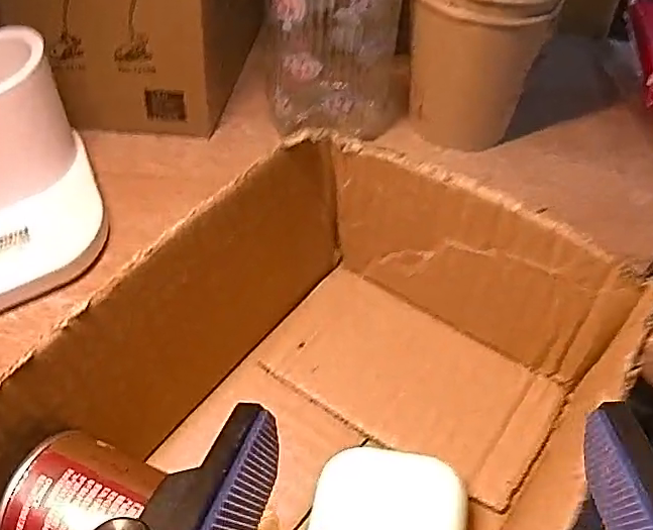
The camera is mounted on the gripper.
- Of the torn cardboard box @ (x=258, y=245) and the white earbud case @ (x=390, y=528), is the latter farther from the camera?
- no
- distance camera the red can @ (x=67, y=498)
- about 13.7 centimetres
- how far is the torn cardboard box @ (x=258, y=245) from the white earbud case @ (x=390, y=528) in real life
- about 10.0 centimetres
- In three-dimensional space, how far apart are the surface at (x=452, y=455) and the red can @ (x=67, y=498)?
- about 12.3 centimetres
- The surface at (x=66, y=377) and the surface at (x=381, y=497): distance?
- about 9.5 centimetres
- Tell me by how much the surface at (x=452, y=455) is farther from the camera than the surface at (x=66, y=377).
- about 3.5 centimetres
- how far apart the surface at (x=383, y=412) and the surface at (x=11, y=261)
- about 16.5 centimetres
